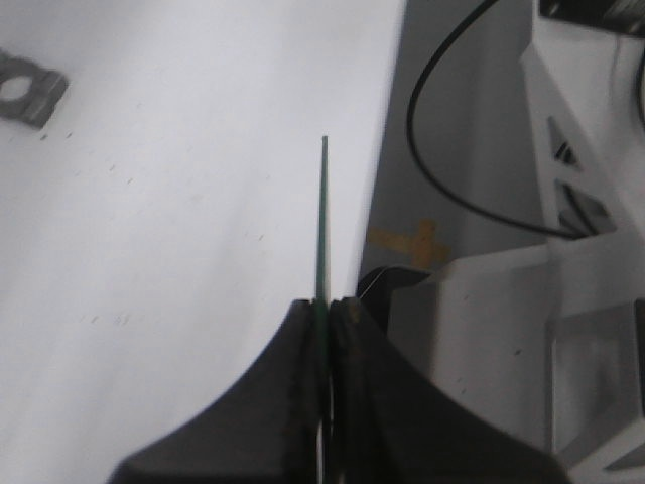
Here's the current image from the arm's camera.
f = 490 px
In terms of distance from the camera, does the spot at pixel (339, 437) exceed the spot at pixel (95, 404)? No.
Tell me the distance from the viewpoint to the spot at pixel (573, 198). About 489 mm.
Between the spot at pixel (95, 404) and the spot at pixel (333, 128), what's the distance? About 223 mm.
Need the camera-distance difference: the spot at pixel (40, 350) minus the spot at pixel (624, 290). About -157 mm.
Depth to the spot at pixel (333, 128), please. About 349 mm.
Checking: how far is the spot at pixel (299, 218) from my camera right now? About 320 mm.
